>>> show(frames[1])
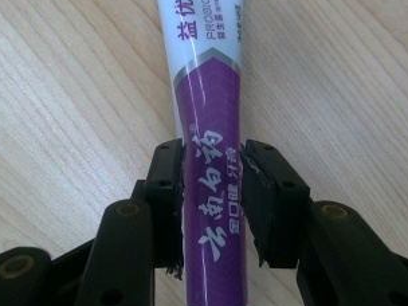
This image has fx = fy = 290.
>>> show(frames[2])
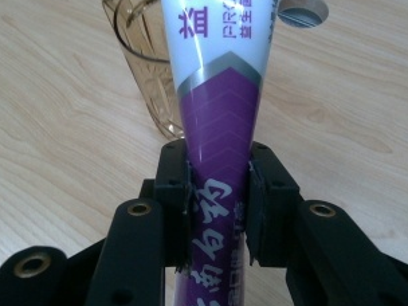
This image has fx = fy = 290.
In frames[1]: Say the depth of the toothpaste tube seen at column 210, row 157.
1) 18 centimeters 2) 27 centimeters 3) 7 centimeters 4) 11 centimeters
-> 4
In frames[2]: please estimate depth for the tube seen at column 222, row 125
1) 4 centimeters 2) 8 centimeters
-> 2
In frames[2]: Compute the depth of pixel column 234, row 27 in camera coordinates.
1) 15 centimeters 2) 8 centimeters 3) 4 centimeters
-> 2
